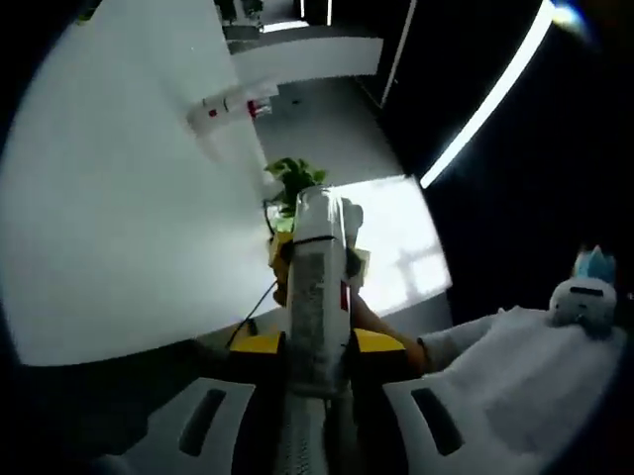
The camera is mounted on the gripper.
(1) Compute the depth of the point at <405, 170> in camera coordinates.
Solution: 2.9 m
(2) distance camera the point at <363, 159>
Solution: 2.9 m
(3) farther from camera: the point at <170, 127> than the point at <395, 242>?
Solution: no
